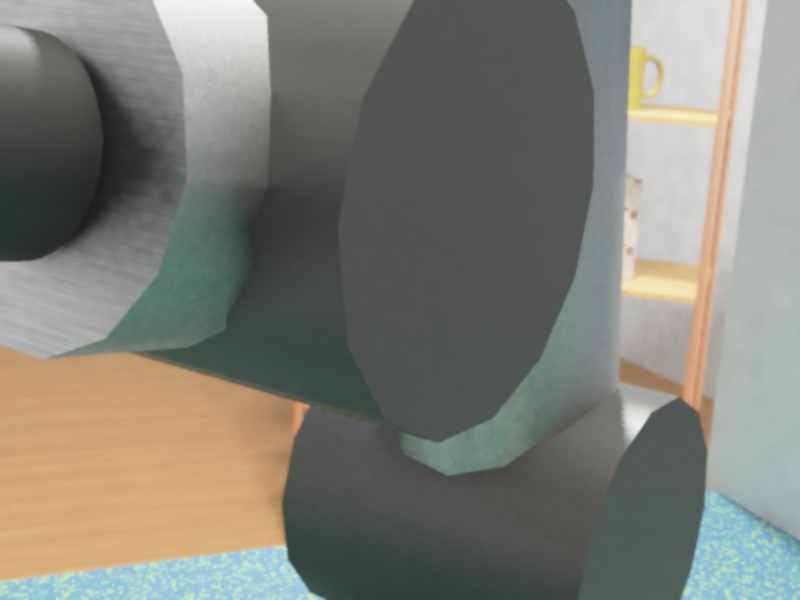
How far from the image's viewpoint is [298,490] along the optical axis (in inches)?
16.36

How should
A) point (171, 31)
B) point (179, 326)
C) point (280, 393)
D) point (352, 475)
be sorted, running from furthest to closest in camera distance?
1. point (352, 475)
2. point (280, 393)
3. point (179, 326)
4. point (171, 31)

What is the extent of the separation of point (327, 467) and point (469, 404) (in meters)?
0.150

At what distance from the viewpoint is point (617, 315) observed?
39.0 centimetres

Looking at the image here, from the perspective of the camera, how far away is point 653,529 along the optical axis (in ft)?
1.321

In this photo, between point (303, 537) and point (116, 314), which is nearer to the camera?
point (116, 314)

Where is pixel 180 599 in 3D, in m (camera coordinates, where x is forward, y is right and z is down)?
(0.577, -0.102, 0.139)

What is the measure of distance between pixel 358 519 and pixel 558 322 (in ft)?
0.312

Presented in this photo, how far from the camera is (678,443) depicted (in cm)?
40.7

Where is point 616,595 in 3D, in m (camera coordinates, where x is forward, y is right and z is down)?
(0.385, 0.067, 0.092)

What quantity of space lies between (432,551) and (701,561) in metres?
0.312

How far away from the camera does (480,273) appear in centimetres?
26.2

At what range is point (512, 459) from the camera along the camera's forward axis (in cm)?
38.0

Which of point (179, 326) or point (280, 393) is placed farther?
point (280, 393)

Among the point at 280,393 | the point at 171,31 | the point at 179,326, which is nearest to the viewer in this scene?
the point at 171,31

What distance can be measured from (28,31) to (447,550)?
8.76 inches

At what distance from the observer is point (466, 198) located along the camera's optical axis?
25.2 cm

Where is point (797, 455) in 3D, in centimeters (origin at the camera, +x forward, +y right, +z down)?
(68.9, 22.0, 8.6)

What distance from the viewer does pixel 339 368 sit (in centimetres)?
23.5

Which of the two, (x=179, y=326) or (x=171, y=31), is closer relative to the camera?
(x=171, y=31)

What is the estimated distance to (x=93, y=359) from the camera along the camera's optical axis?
327.5 centimetres

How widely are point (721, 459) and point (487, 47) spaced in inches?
21.71

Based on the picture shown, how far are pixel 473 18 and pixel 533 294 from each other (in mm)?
71
